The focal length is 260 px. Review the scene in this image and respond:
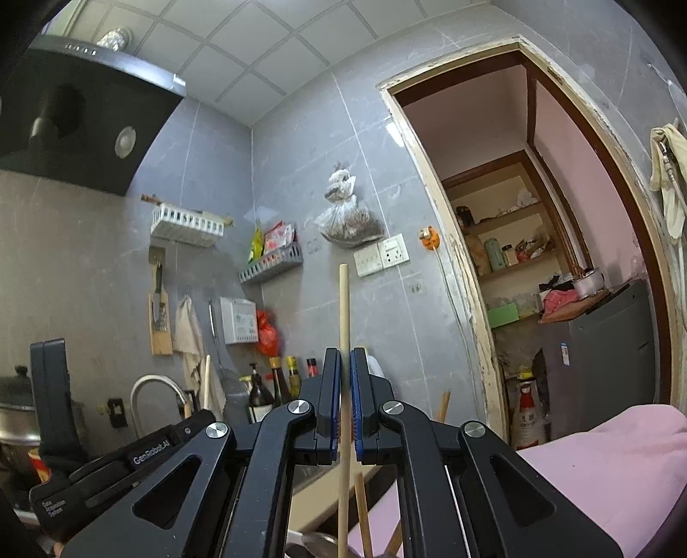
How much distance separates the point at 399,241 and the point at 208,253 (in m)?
0.68

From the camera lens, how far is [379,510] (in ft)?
0.90

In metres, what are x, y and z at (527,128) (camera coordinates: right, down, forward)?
(1.334, -1.129, 1.272)

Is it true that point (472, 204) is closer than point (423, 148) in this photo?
No

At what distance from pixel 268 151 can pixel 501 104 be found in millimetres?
1701

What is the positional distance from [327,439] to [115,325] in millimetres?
785

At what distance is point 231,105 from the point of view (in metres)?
1.12

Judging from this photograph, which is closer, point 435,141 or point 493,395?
point 493,395

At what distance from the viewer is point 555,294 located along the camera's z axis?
4.205 feet

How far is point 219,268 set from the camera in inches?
36.40

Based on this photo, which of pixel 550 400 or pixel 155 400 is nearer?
pixel 155 400

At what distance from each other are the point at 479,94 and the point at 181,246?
78.01 inches

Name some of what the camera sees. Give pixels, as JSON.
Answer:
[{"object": "wooden stick", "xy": [344, 309]}]

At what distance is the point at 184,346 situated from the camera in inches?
26.88

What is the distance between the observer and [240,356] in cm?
88.0

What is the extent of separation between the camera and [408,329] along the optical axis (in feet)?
2.41

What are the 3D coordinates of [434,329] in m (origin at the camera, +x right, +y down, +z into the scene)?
(0.261, 0.118, 0.697)

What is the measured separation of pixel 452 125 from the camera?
1608 mm
